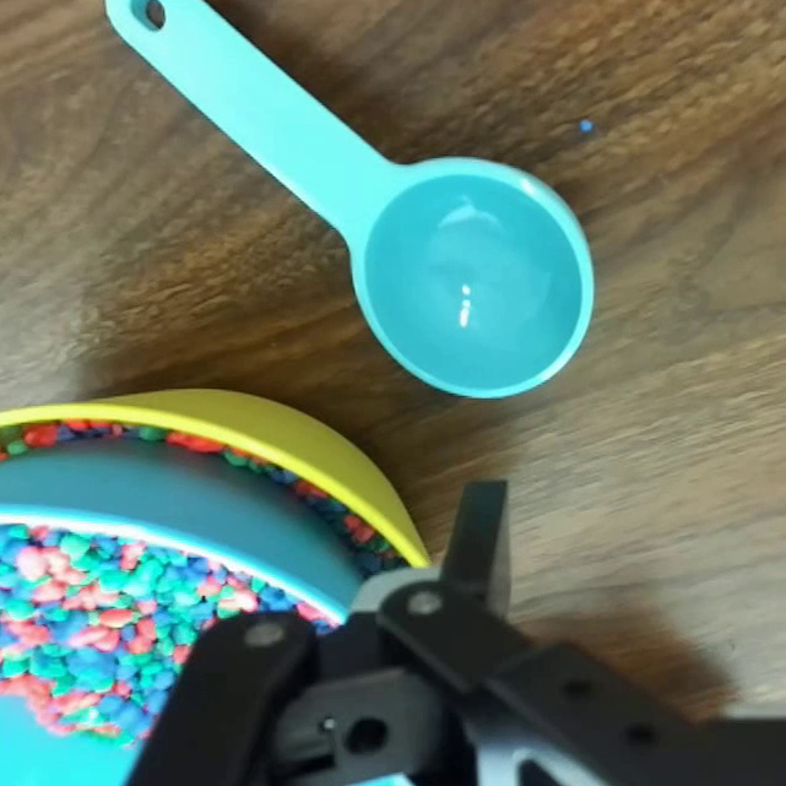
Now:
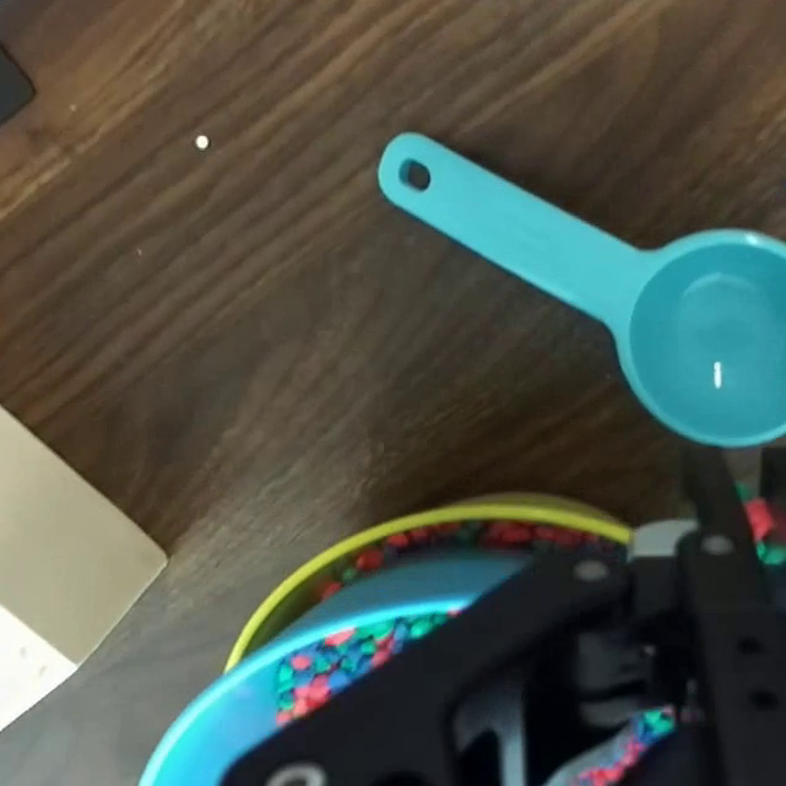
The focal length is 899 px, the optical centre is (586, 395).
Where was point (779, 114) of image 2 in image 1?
[585, 42]
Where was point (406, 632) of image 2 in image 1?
[62, 529]
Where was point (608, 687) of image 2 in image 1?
on the gripper
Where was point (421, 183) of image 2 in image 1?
[156, 22]
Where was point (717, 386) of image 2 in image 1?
[462, 329]
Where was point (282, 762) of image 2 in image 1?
on the gripper
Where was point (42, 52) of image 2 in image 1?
out of view
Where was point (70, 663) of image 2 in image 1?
out of view
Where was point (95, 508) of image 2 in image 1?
out of view
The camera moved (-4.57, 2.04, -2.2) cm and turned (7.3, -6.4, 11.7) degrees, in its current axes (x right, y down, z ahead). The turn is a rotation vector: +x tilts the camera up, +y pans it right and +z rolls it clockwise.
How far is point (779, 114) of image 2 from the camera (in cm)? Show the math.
Same point in image 1: (585, 42)
Lens distortion: small
Corrected for the turn = (585, 42) rotated by (-7.3, 6.4, -11.7) degrees = (626, 165)
Shift in x = 626 − 779 = -153 px
Pixels from centre = 626 − 586 = 40 px
Depth = (focal length × move right − pixels from centre × move ahead) / shift = (899 × (-4.57) − 40 × (-2.2)) / (-153) = (-4108.43 − (-88)) / (-153) = -4020.43 / (-153) = 26.3 cm
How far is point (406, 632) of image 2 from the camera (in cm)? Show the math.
Same point in image 1: (62, 529)
Lens distortion: small
Corrected for the turn = (62, 529) rotated by (-7.3, 6.4, -11.7) degrees = (221, 730)
Shift in x = 221 − 406 = -185 px
Pixels from centre = 221 − 586 = -365 px
Depth = (focal length × move right − pixels from centre × move ahead) / shift = (899 × (-4.57) − (-365) × (-2.2)) / (-185) = (-4108.43 − 803) / (-185) = -4911.43 / (-185) = 26.5 cm
